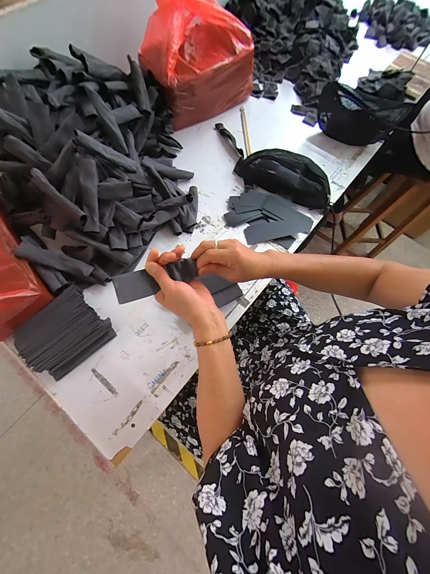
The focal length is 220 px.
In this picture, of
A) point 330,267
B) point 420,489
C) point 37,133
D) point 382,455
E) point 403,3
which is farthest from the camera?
point 403,3

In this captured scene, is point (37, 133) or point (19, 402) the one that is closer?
point (37, 133)

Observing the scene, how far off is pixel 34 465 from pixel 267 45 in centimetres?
211.3

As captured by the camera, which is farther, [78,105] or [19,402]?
[19,402]

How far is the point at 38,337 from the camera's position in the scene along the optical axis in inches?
18.33

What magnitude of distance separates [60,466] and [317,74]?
1.995 metres

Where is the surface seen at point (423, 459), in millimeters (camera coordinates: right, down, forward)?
(139, 116, 145)

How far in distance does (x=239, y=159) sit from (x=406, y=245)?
147.3cm

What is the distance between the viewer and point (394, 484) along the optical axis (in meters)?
0.146

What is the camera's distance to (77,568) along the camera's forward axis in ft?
2.947

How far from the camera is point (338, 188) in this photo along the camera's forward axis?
2.391 ft

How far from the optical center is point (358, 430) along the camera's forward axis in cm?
17.8

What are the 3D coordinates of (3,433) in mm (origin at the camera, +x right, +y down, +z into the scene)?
(-1050, 730, 1057)

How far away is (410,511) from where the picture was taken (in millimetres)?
132

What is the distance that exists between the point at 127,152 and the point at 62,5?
548 millimetres

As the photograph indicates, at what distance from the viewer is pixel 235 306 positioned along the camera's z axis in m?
0.554

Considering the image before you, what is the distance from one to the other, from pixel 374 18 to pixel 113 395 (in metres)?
1.848

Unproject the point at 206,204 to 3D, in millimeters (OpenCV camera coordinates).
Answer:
(-26, -246, 677)

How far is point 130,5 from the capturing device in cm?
72.5

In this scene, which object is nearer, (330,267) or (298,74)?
(330,267)

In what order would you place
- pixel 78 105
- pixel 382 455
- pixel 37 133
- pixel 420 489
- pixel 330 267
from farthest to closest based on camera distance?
pixel 78 105, pixel 37 133, pixel 330 267, pixel 382 455, pixel 420 489

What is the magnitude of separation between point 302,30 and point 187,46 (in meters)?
0.567

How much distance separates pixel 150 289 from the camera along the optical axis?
351 millimetres
